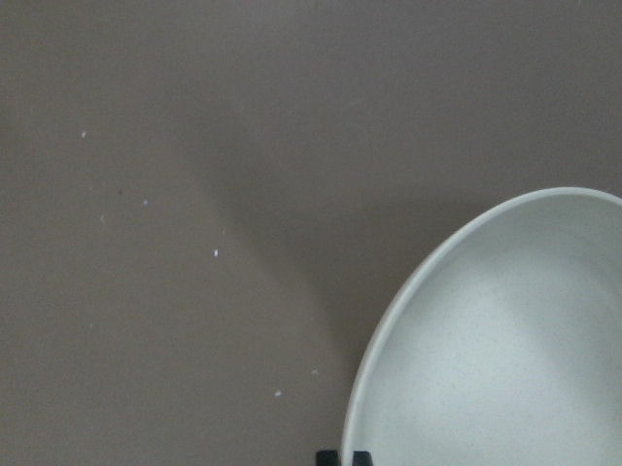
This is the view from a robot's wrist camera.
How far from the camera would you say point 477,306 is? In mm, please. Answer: 190 millimetres
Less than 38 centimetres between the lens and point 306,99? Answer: yes
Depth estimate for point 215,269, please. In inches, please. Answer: 7.4 inches
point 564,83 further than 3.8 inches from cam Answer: yes
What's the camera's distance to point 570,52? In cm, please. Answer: 22.0 centimetres
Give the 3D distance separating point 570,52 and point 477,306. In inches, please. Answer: 5.3 inches
